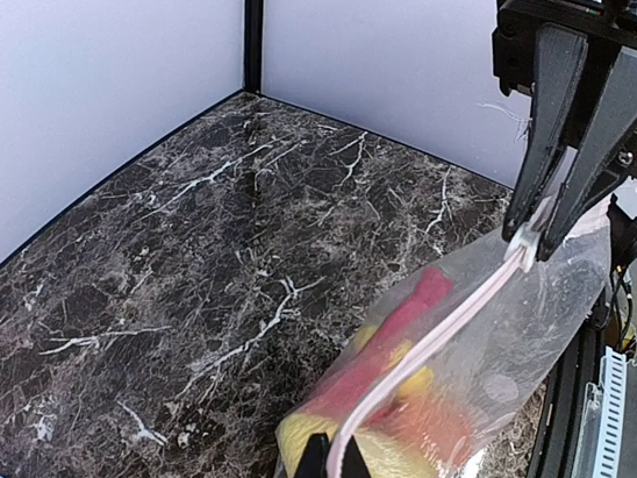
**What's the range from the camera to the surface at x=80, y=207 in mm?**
~540 mm.

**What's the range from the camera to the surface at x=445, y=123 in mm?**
~726 mm.

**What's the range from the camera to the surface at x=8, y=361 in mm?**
~359 mm.

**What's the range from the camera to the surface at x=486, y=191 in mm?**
~651 mm.

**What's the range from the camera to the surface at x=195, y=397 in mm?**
~372 mm.

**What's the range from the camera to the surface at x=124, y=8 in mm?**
~500 mm.

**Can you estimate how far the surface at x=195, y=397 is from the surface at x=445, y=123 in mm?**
~641 mm.

